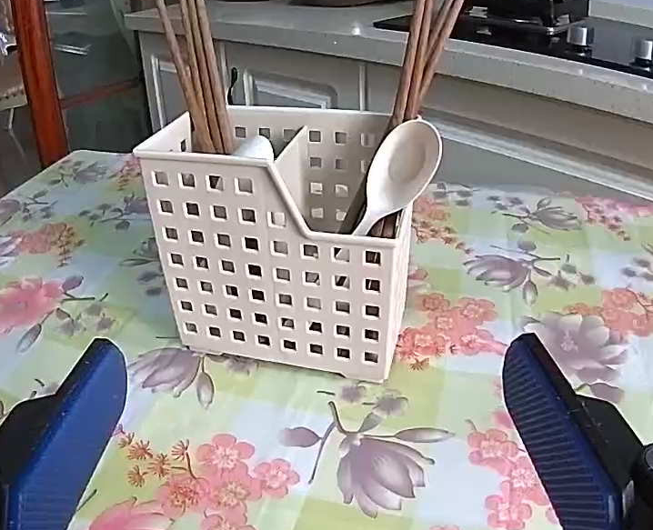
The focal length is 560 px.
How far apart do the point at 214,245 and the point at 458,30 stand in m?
0.700

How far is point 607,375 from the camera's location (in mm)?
338

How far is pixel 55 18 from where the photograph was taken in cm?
130.0

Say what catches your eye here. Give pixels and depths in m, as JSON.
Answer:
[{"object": "cream perforated plastic utensil caddy", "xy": [282, 270], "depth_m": 0.313}, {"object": "cream plastic spoon", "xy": [400, 170], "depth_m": 0.304}]

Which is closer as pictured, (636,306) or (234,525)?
(234,525)

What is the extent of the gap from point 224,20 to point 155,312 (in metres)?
0.859

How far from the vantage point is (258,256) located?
1.022 ft

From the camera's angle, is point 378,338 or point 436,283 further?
point 436,283

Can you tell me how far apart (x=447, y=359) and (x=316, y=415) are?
0.097 metres

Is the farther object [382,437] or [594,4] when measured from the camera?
[594,4]

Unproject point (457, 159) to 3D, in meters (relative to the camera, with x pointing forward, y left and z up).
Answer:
(0.835, -0.202, 0.159)

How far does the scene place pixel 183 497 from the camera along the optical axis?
0.278 meters

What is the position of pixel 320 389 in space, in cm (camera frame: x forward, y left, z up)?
(34.6, 0.4, -7.8)

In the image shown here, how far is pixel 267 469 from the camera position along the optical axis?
29.6 cm

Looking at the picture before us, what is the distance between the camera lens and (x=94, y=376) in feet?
0.345

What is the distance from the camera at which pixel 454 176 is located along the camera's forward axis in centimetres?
85.7

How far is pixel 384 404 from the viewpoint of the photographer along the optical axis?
1.099ft

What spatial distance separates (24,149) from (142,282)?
2.937 metres
